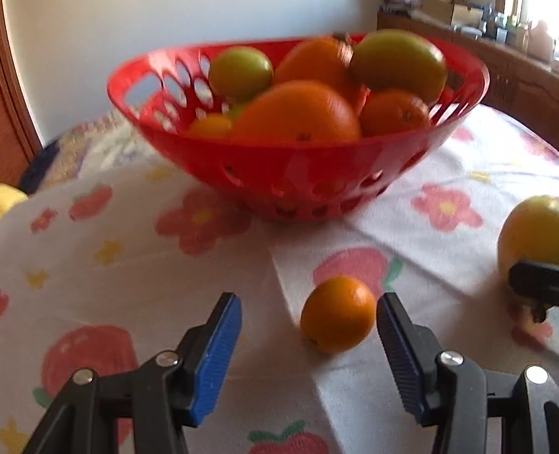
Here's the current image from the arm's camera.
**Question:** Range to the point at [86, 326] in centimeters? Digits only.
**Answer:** 15.1

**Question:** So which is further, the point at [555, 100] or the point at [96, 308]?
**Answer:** point at [555, 100]

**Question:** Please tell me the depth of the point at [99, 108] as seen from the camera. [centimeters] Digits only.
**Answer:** 168.2

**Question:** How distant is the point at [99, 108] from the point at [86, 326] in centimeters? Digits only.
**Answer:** 207.7

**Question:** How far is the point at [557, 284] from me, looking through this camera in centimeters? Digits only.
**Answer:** 9.0

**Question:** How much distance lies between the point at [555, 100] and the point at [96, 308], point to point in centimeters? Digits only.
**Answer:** 147.3

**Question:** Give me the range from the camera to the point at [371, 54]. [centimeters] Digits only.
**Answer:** 17.2

